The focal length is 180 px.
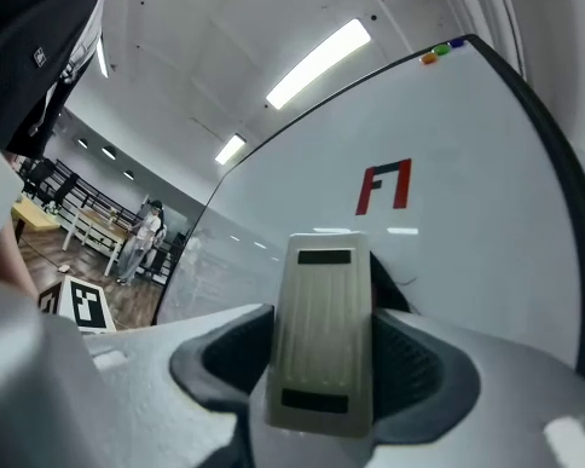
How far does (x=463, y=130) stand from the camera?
0.315 feet

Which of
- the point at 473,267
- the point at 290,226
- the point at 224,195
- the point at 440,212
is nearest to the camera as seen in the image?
the point at 473,267

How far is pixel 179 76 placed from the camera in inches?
92.44

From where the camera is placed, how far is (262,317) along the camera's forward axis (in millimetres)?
88

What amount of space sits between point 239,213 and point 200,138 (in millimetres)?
4103

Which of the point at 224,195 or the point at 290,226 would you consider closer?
the point at 290,226

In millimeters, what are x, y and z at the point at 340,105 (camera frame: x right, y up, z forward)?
(93, 269, 317)

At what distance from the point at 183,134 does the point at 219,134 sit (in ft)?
2.719

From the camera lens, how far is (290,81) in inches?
52.66

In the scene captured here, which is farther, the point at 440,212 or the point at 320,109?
the point at 320,109

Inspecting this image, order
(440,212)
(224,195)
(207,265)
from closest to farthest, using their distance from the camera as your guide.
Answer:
(440,212)
(207,265)
(224,195)

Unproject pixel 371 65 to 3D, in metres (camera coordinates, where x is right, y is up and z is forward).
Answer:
(0.865, 1.979, 1.476)

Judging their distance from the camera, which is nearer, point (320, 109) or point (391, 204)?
point (391, 204)

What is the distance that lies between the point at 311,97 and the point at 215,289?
285.7 cm

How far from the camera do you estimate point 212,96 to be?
2.745m

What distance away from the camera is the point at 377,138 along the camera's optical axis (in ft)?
0.587

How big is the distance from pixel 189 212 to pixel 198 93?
289.5cm

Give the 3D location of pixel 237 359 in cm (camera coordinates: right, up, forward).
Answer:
(-2.4, -5.3, 7.0)

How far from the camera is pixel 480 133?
8.3 cm

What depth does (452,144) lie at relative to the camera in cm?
10.2

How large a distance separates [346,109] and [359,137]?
0.132m

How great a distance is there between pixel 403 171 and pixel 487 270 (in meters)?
0.105

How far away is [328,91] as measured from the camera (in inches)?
80.73
